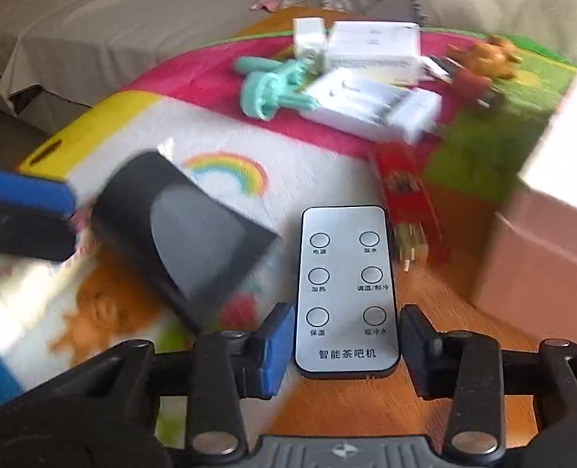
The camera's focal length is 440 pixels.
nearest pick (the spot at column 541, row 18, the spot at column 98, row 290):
the spot at column 98, row 290
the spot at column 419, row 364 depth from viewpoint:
10.1 cm
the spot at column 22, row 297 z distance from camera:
16.8 cm
